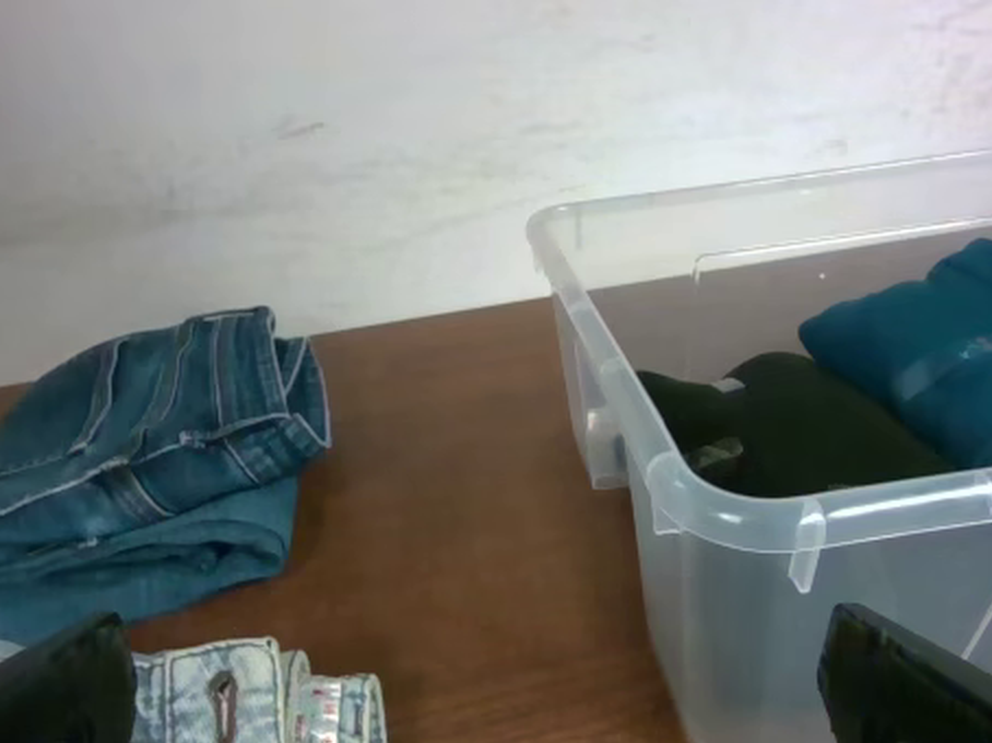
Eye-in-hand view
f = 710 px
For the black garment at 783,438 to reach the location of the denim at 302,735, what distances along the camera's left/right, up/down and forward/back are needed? 201 millimetres left, 104 millimetres down and 64 millimetres back
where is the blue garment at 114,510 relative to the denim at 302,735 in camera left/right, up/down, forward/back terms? 116 millimetres left, 66 millimetres up and 93 millimetres forward
